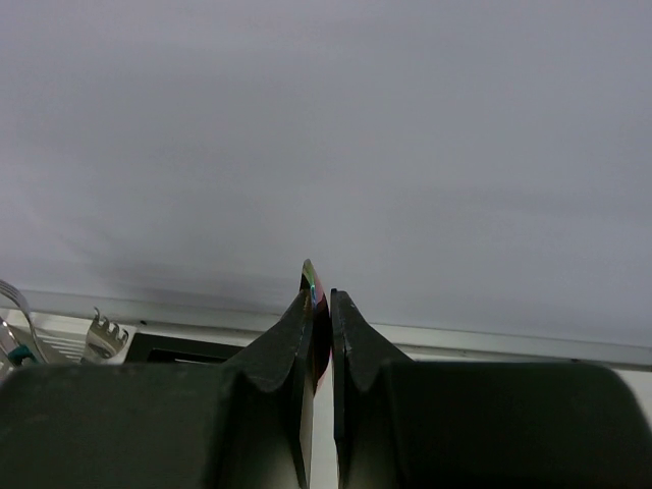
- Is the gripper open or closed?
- It is nearly closed, with only a narrow gap between its fingertips.
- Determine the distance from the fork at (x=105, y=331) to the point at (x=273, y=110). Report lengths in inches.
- 6.5 inches
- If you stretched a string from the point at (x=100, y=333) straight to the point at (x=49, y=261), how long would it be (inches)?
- 7.7 inches
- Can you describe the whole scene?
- Two dark gripper fingers reach in from the bottom of the view, in front of a large, plain, pale grey surface. Metal utensils, including one with bent prongs, are at the lower left near a flat black object. A pale ledge or edge runs across the lower part of the view.
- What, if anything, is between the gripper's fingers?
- A thin, upright object with a pointed top and some reddish colour is between the fingertips.
